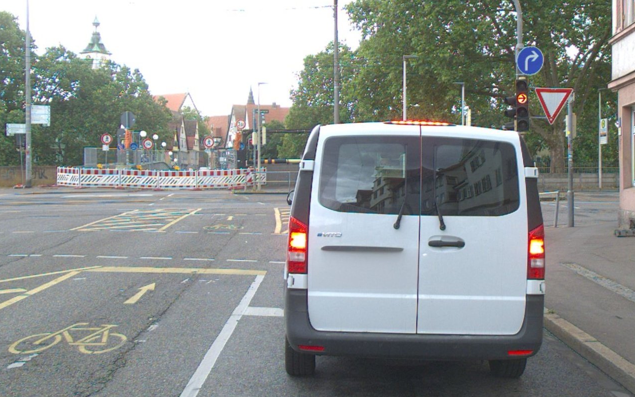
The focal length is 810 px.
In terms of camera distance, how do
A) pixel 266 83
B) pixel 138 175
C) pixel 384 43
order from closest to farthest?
pixel 266 83 → pixel 384 43 → pixel 138 175

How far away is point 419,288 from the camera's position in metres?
5.41

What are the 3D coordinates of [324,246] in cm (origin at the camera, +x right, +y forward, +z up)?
(4, 544, -31)

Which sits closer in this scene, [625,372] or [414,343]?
[414,343]

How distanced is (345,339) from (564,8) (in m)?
43.4

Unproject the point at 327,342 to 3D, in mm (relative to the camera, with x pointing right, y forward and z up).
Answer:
(69, 5352, -904)

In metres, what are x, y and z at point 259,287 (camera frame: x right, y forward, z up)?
(-0.74, 10.59, -1.10)

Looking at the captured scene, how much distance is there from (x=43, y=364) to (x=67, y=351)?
42 cm

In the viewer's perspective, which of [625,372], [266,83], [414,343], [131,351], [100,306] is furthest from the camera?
[266,83]

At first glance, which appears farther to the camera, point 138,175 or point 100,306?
point 138,175

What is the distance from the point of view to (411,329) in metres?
5.47

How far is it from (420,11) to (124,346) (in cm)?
3647

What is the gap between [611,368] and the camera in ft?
21.0

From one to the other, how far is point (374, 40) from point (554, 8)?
965cm

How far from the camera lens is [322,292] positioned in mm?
5440

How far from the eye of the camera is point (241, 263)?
12950 mm

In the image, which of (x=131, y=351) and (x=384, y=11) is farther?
(x=384, y=11)

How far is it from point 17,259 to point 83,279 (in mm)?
2584

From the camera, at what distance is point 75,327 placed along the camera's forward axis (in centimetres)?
806

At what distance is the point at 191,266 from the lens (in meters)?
12.5

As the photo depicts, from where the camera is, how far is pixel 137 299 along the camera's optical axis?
9.61m

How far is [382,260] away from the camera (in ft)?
17.8

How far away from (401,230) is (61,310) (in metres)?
4.92
